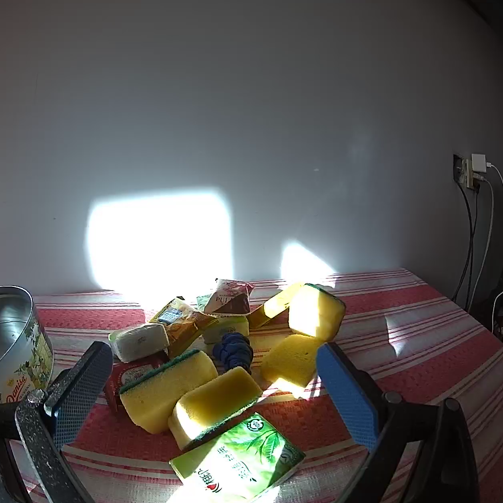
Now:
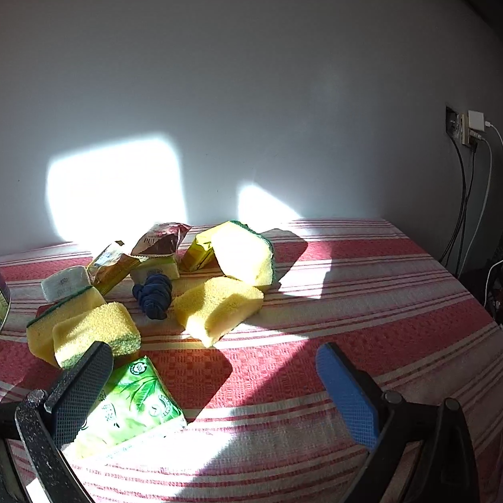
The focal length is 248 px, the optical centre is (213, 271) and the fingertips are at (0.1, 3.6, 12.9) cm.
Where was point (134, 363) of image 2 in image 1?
[248, 421]
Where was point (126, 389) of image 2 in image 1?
[252, 446]
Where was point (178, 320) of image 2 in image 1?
[263, 375]
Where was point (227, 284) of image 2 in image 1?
[304, 341]
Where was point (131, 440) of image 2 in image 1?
[267, 488]
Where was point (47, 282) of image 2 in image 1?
[121, 339]
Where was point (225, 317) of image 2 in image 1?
[310, 371]
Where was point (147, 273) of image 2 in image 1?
[221, 331]
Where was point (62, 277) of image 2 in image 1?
[140, 336]
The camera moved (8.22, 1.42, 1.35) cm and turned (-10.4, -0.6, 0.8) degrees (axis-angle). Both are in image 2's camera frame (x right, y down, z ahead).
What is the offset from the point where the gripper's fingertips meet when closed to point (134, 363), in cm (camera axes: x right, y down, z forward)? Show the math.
Same point in image 1: (248, 421)
Lens distortion: too large to triangulate
Depth: about 15.5 cm
Right of the camera: about -5.4 cm
Down from the camera: about 6.3 cm
Offset = (right, down, depth) - fingertips = (-5.4, 6.3, 15.5) - (0.1, 3.6, 12.9) = (-5.5, 2.7, 2.6) cm
Between the fingers? no
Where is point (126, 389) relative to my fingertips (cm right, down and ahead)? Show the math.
Same point in image 1: (252, 446)
Lens distortion: too large to triangulate
Depth: about 13.5 cm
Right of the camera: about -5.4 cm
Down from the camera: about 7.4 cm
Offset = (right, down, depth) - fingertips = (-5.4, 7.4, 13.5) - (0.1, 3.6, 12.9) = (-5.5, 3.8, 0.6) cm
Between the fingers? no
